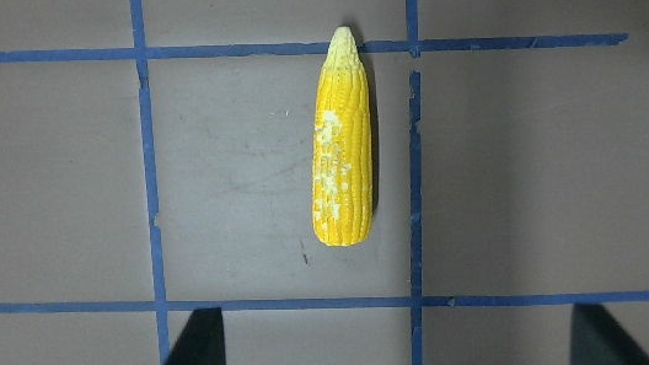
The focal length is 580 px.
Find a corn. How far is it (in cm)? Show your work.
Position in the image: (341, 137)
Endpoints: (342, 27), (342, 245)
Size in the image = 245 - 27 = 218 px
True size: about 18.1 cm
Depth = focal length * true size / size in the image = 580 * 18.1 / 218 = 48.2 cm
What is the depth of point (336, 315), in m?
0.550
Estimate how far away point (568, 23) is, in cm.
49.0
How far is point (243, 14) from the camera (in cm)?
49.2
